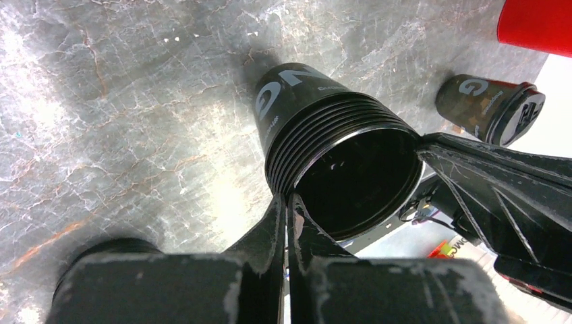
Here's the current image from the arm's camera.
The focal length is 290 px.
How far away does the spot at [243, 82] sit from the point where this was shot? Give it in mm. No need to be exact. Say it as you would aloud. Two hundred forty-four millimetres
closer one? the spot at [405, 138] / the spot at [207, 178] The spot at [405, 138]
Quick one: how much further out is the spot at [438, 221] than the spot at [67, 219]? Give it in mm. No need to be exact. Say it as you would aloud. Four hundred twenty-one millimetres
In this picture, how far from the camera is the spot at [224, 152]? Give it in mm. No need to be exact. Say it as you would aloud. Two hundred seventy-one millimetres
For this image, is the spot at [289, 47] less than 100 millimetres away from the camera? No
